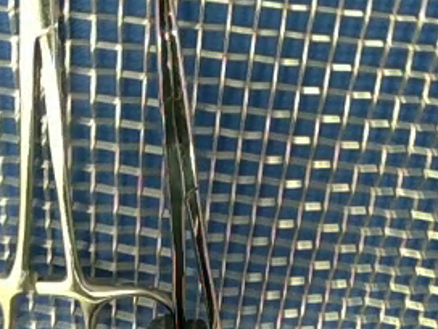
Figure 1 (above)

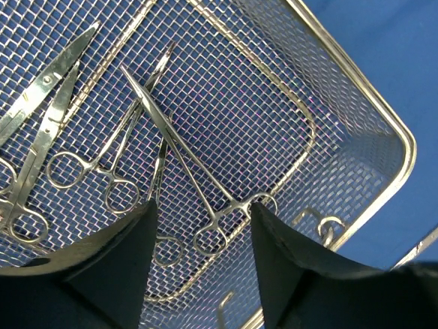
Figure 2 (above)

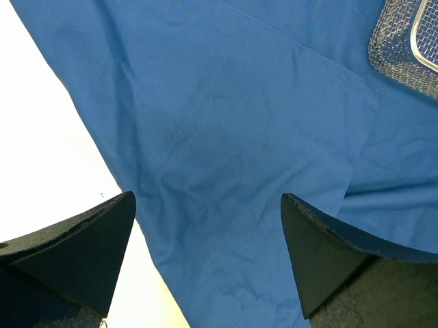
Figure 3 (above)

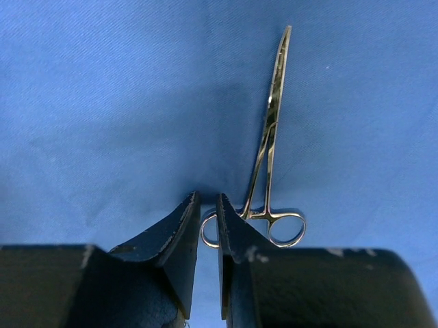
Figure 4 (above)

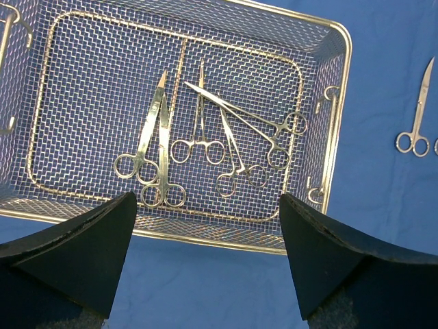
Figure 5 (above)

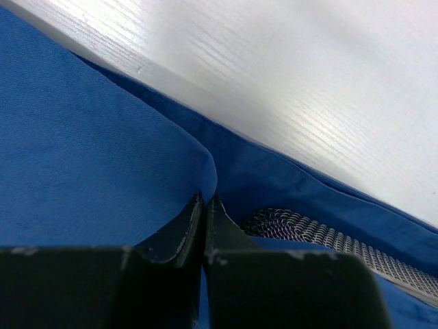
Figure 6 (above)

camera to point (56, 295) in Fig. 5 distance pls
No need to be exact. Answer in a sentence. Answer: From the lens, point (56, 295) in Fig. 5 is about 8 cm away.
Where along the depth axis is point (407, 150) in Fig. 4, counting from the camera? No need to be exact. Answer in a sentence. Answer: The depth of point (407, 150) in Fig. 4 is 14 cm.
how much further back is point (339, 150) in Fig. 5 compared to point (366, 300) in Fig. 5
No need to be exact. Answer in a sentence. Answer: The depth offset of point (339, 150) in Fig. 5 relative to point (366, 300) in Fig. 5 is 29 cm.
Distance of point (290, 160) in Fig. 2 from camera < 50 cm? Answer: yes
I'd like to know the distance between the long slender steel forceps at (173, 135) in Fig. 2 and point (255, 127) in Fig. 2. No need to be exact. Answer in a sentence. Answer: Taking depth into account, the long slender steel forceps at (173, 135) in Fig. 2 and point (255, 127) in Fig. 2 are 6 cm apart.
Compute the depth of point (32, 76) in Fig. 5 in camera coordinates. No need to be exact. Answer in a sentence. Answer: The z-distance from the camera to point (32, 76) in Fig. 5 is 30 cm.
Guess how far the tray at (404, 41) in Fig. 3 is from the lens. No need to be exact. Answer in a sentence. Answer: The distance between the camera and the tray at (404, 41) in Fig. 3 comes out to 24 cm.
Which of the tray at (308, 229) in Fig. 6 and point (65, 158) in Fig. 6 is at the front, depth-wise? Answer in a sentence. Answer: Measured from the camera, the closer of the tray at (308, 229) in Fig. 6 and point (65, 158) in Fig. 6 is point (65, 158) in Fig. 6.
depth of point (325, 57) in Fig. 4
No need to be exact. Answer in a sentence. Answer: Seen from the camera, point (325, 57) in Fig. 4 lies at a depth of 11 cm.
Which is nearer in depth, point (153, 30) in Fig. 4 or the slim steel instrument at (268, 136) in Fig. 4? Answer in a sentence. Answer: Of the two, point (153, 30) in Fig. 4 and the slim steel instrument at (268, 136) in Fig. 4, the one nearest the camera is point (153, 30) in Fig. 4.
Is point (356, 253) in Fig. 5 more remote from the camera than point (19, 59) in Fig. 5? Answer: no
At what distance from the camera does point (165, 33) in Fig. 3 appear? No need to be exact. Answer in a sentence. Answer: Point (165, 33) in Fig. 3 is at a depth of 26 cm.
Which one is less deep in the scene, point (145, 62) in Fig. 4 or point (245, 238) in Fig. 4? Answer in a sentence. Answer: Between point (145, 62) in Fig. 4 and point (245, 238) in Fig. 4, the lens is nearest to point (245, 238) in Fig. 4.
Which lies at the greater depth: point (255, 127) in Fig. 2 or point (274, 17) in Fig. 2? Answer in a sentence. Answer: Comparing how far point (255, 127) in Fig. 2 and point (274, 17) in Fig. 2 are from the camera, the farther is point (255, 127) in Fig. 2.
